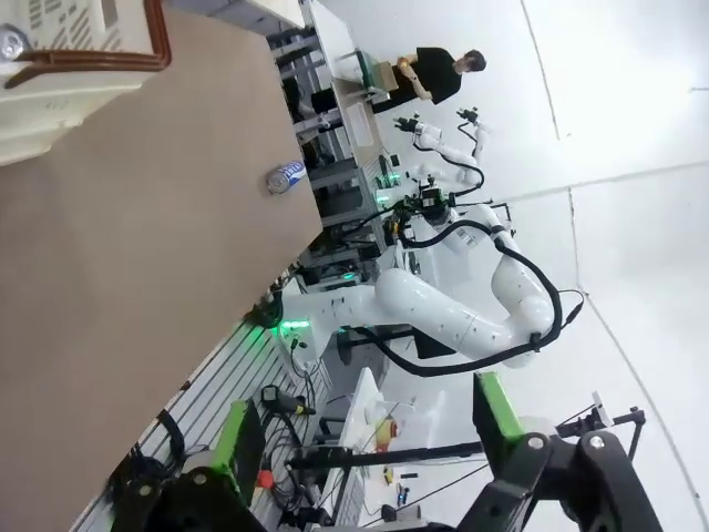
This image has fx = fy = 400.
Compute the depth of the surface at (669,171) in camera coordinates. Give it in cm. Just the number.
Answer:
332
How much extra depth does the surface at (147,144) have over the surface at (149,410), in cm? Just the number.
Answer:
11
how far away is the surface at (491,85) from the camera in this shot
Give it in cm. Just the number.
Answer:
352
